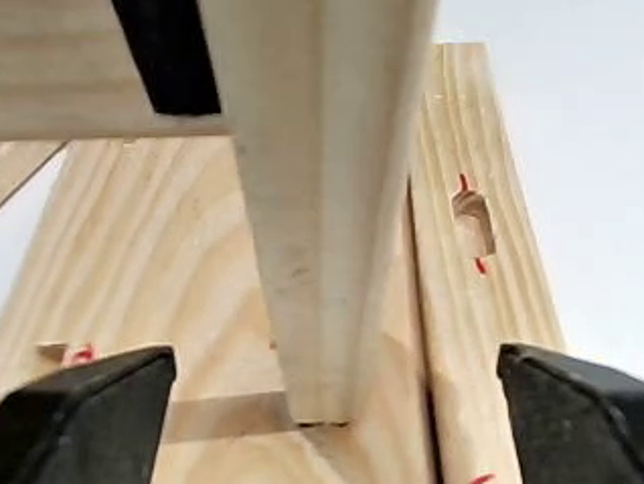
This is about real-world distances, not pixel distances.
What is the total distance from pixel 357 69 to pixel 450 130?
16.5 centimetres

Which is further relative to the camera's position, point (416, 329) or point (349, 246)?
point (416, 329)

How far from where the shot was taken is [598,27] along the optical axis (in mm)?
288

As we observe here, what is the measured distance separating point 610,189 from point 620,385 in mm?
163

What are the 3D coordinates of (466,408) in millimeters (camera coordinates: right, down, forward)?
(37, 42, 152)

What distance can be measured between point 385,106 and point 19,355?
0.554 ft

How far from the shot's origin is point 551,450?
0.080 meters

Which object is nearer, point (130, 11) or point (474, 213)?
point (130, 11)

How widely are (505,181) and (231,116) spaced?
0.152 meters

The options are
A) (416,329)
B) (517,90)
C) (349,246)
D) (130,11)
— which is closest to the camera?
(130,11)

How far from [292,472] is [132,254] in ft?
0.342

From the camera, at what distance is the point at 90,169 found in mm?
256

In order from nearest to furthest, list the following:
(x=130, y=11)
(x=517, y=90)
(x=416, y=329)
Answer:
(x=130, y=11) → (x=416, y=329) → (x=517, y=90)

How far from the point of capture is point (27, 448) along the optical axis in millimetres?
64

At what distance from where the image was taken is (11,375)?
0.616ft

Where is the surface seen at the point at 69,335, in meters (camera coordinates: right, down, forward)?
(-0.080, 0.030, 0.194)

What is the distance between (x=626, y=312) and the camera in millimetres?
182

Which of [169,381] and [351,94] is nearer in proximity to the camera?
[351,94]

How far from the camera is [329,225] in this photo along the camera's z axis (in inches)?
3.40

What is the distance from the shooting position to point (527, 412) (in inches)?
3.55

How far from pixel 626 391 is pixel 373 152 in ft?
0.134

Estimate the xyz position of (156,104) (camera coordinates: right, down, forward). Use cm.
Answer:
(-1.9, -1.6, 7.5)

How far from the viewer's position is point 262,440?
0.507ft
